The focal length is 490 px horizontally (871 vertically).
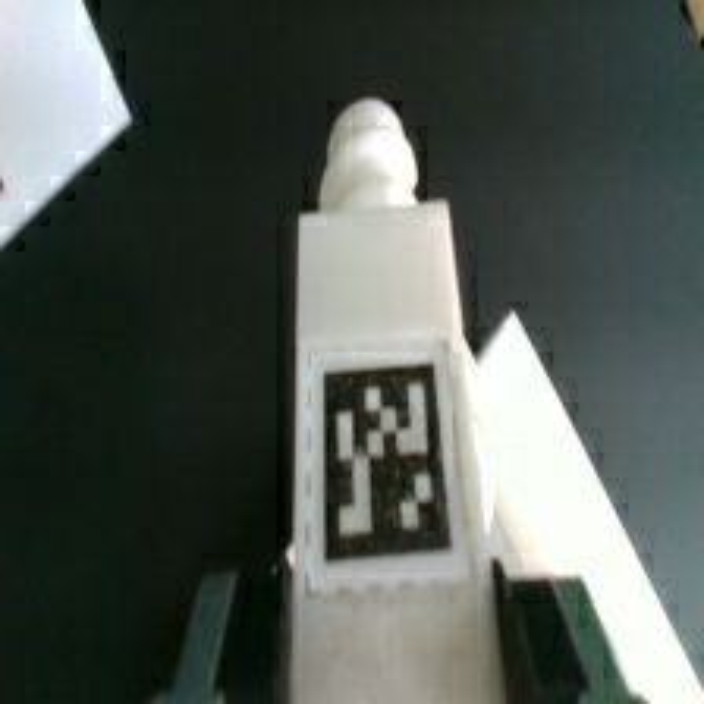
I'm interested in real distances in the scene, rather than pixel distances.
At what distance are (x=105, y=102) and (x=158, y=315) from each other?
5.9cm

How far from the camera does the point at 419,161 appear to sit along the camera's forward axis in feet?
0.75

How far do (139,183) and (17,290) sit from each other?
5.2 centimetres

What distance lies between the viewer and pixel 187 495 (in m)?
0.19

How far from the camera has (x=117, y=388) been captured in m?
0.20

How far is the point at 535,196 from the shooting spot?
23.4 centimetres

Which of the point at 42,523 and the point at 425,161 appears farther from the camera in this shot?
the point at 425,161

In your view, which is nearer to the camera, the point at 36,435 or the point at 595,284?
the point at 36,435

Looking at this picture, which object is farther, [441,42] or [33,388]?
[441,42]

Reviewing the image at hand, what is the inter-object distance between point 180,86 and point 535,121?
0.17 m

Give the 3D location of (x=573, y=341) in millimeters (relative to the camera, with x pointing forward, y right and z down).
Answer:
(226, 98, -1)

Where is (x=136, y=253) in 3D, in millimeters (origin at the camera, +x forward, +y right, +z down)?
(205, -90, -22)

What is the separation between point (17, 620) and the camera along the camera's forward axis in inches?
7.06

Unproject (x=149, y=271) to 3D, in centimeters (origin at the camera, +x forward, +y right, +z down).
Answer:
(20.4, -8.5, -1.7)

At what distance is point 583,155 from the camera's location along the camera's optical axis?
241 millimetres

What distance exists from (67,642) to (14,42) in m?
0.14

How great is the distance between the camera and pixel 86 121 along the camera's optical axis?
21.0 cm

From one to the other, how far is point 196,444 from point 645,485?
19.3 cm

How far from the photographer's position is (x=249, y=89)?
8.76 inches

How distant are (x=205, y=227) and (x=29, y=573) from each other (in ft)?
0.32

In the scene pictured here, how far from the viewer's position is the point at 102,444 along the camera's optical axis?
192 millimetres
